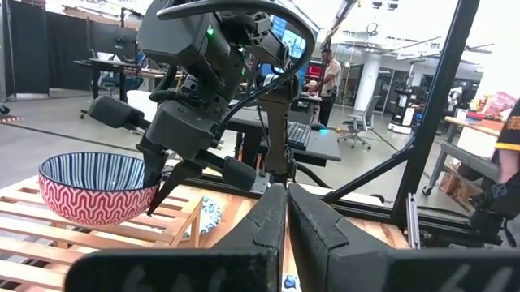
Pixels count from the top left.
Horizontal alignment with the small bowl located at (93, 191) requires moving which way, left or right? Left
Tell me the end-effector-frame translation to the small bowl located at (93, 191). Left by 0.168 m; down by 0.064 m; forward by 0.117 m
